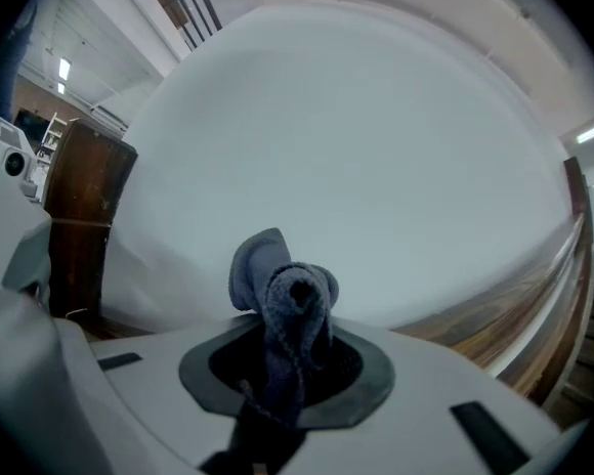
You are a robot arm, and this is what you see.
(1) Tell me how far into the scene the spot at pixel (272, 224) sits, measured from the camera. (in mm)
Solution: About 177 mm.
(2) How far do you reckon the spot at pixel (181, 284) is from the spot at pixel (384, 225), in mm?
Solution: About 277 mm.
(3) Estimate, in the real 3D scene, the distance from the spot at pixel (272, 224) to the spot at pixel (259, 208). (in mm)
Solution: About 26 mm.
